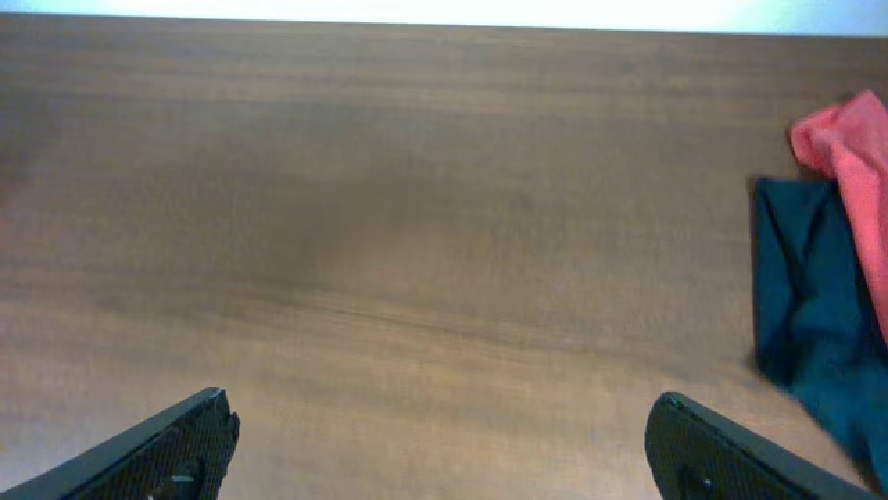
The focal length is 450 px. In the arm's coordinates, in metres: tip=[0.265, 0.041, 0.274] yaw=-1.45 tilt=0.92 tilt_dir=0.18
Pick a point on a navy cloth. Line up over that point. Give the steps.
Navy cloth: pixel (822, 356)
Going straight down, the gripper lands at: (466, 468)
Gap right in the image ≈ 0.271 m
Gap up in the image ≈ 0.076 m
Image right, in the arm's axes = (cos(yaw), sin(yaw)) = (cos(-1.45), sin(-1.45)) = (0.121, -0.993)
Image up, in the arm's axes = (-sin(yaw), cos(yaw)) = (0.993, 0.121)
Move = gap right * image right + gap up * image up = 0.271 * (0.121, -0.993) + 0.076 * (0.993, 0.121) = (0.108, -0.260) m
Goal = tip + move = (0.265, 0.041) + (0.108, -0.260) = (0.373, -0.219) m
Distance to move = sqrt(0.108^2 + (-0.260)^2) = 0.282 m
Lined up before the move (within 0.02 m)? 0.282 >= 0.02, so no
